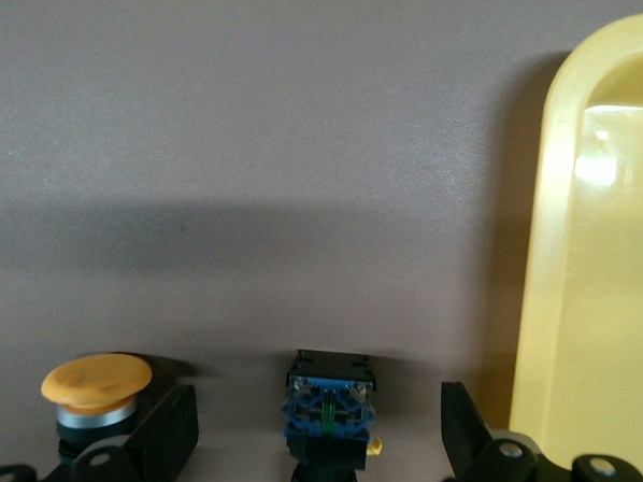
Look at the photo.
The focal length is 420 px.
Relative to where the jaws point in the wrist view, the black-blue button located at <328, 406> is 4mm down.
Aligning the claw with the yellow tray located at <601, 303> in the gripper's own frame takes 124mm right and 29mm up.
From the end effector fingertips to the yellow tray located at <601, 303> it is 129mm.
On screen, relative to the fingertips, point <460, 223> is higher.
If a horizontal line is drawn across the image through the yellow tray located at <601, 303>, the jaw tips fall below it.
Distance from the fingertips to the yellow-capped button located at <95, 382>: 88mm.
